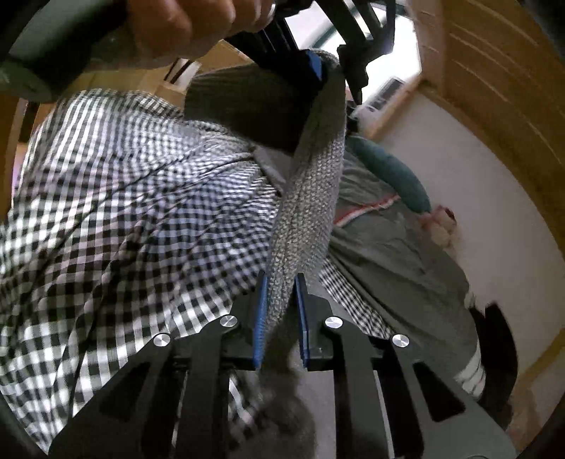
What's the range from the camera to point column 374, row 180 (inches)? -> 24.0 in.
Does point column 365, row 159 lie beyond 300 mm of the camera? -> Yes.
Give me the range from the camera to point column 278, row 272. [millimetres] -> 114 mm.
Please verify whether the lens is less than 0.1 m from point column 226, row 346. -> Yes.
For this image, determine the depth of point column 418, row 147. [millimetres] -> 985 mm.
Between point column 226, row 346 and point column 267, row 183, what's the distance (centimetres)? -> 41.7 cm.
